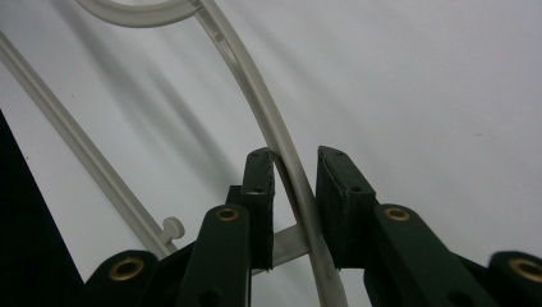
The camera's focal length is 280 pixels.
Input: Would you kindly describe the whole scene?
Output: A dark two-jawed gripper with brass-coloured rings reaches in from the bottom of the view. A pale object made of slim curved and straight bars, resembling a hanger, passes between its jaws. Behind it is a plain light surface with soft shadows, and a black area shows at the left edge.
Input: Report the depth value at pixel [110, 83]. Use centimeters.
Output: about 21.8cm
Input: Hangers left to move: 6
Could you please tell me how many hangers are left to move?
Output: 6 hangers
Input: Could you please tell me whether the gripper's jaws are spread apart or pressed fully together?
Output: The gripper's jaws are spread apart.
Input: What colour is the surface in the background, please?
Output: Pale grey or white
